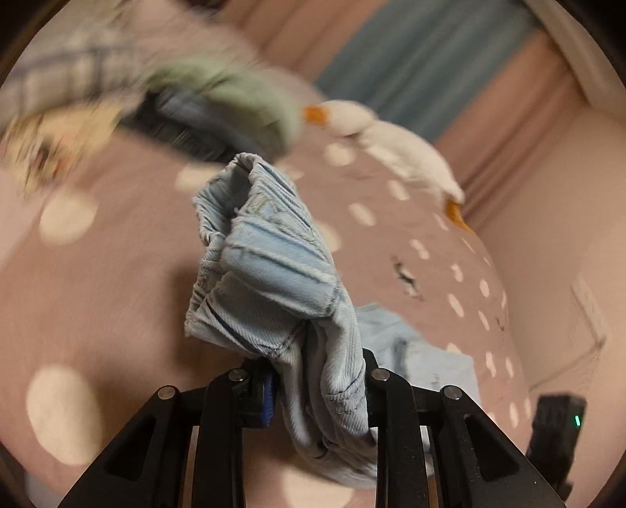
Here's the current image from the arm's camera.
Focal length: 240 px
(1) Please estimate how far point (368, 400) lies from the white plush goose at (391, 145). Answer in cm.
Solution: 89.3 centimeters
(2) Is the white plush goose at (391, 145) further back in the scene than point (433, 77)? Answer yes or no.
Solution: no
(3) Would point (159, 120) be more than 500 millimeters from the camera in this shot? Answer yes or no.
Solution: no
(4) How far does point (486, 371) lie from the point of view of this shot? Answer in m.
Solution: 0.408 meters
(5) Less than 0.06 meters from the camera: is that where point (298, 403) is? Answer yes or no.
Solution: no
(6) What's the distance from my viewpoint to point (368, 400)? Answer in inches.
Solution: 3.1 inches
